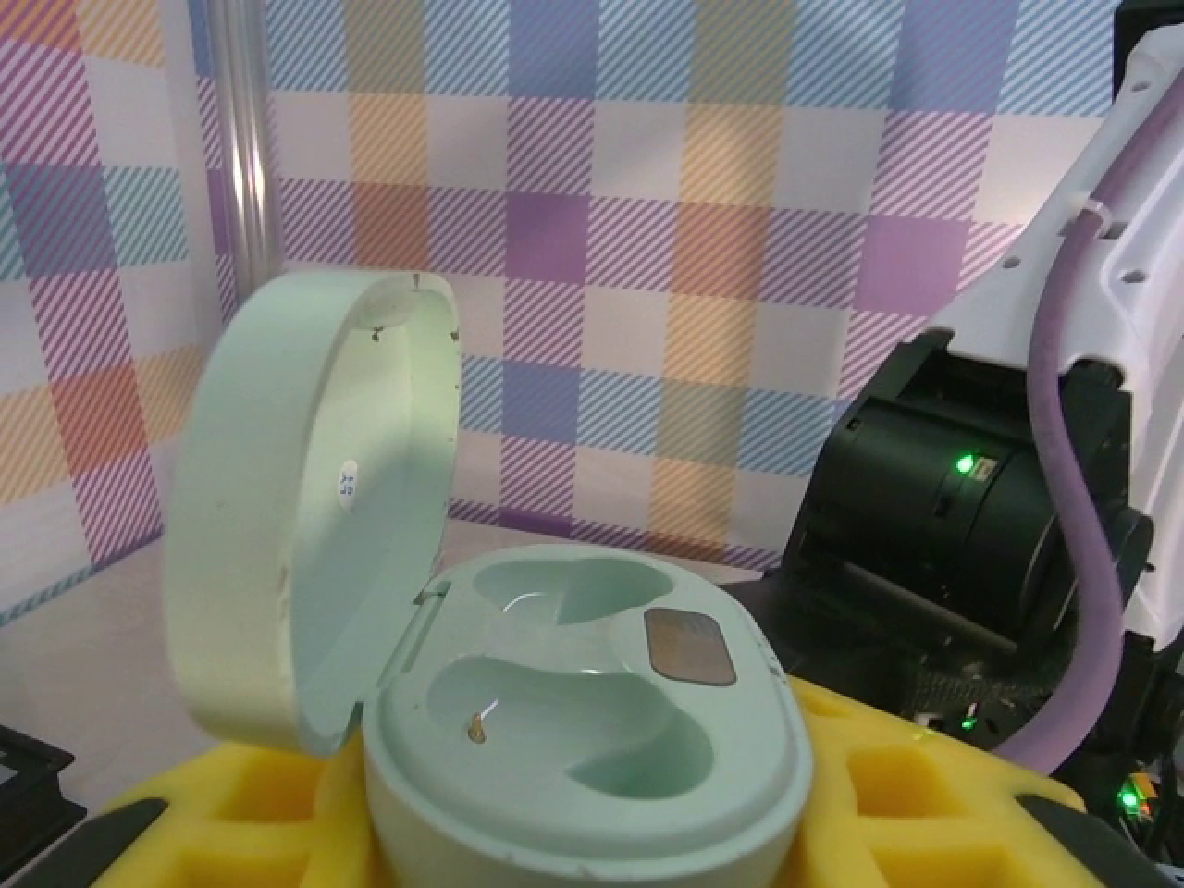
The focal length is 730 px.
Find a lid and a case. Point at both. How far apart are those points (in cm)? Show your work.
Lid: pixel (293, 361), depth ≈ 5.8 cm
Case: pixel (578, 716), depth ≈ 6.9 cm
Difference in the image plane ≈ 4.0 cm
Depth difference = 6.9 - 5.8 = 1.1 cm
Straight-line distance = √(difference in the image plane² + depth difference²) = √(4.0² + 1.1²) = 4.1 cm
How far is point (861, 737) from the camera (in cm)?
7.2
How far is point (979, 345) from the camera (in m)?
0.218
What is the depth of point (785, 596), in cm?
19.5
